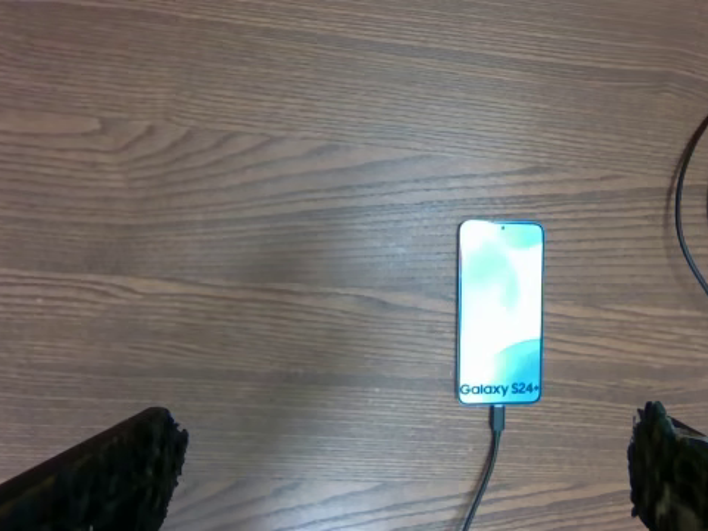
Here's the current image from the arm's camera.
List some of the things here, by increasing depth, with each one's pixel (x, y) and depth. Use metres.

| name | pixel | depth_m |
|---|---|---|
| smartphone | [500, 263] | 0.415 |
| black cable | [496, 412] | 0.417 |

